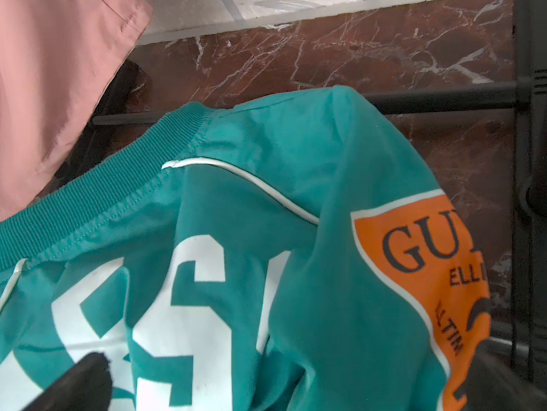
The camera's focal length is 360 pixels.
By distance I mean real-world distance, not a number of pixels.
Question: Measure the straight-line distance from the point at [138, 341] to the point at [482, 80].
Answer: 31.1 centimeters

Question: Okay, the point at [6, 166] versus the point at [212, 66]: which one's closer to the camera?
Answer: the point at [6, 166]

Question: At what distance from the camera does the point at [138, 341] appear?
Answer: 15.1 centimeters

